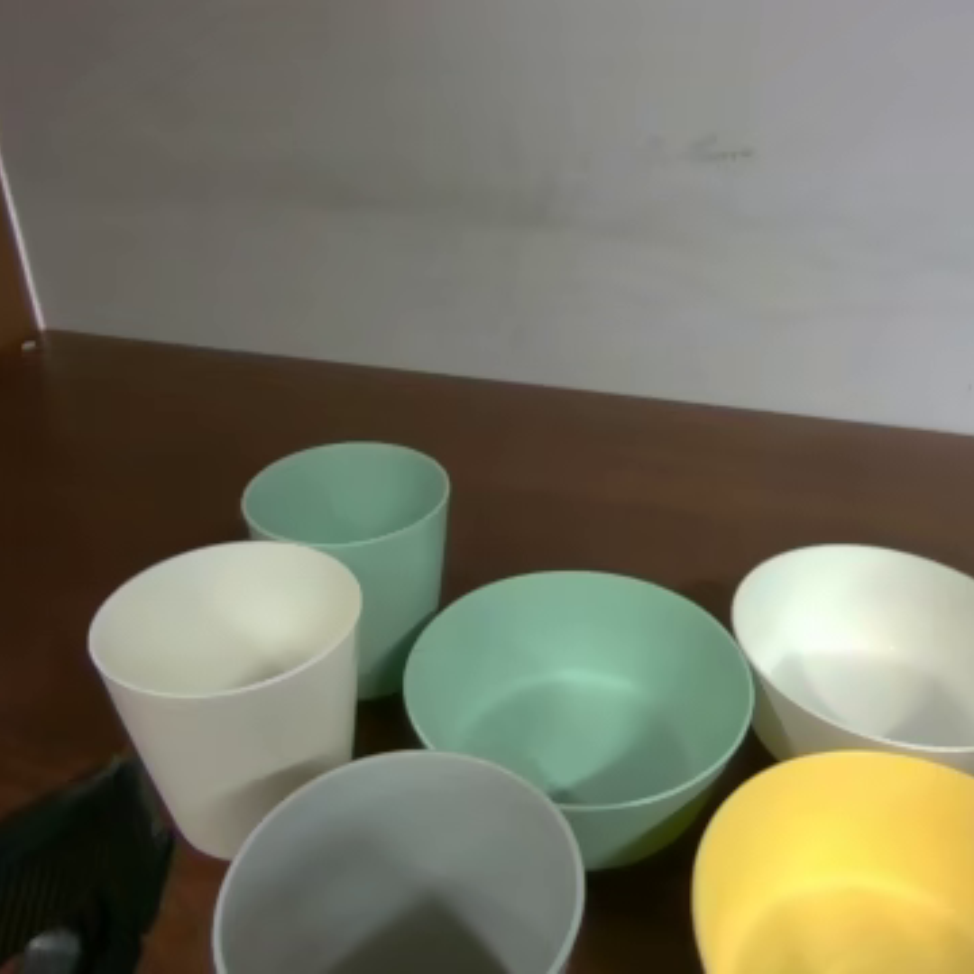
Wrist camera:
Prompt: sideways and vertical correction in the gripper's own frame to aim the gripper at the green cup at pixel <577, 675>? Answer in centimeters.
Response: Move the gripper 0.5 centimeters left and 15.8 centimeters down.

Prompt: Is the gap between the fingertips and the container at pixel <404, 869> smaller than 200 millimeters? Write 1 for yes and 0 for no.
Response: 1

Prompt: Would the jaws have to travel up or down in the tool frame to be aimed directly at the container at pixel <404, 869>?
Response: In the gripper frame, pointing straight at the container at pixel <404, 869> requires the gripper to move down.

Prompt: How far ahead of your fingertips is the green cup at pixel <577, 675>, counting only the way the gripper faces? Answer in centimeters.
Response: Roughly 22.4 centimeters ahead of the tips.

